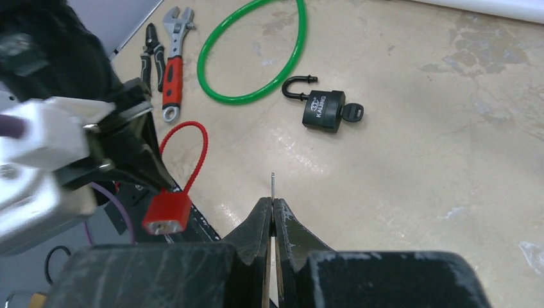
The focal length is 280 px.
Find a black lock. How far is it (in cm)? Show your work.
Position in the image: (327, 109)
Edges: (308, 127), (327, 91)
Size in pixels = √((327 − 308)² + (127 − 91)²) = 41 px
Actual size ≈ 5.6 cm
Depth = focal length × actual size / size in pixels = 280 × 5.6 / 41 = 38.2 cm
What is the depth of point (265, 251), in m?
0.079
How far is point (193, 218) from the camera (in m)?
0.427
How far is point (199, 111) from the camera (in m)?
0.483
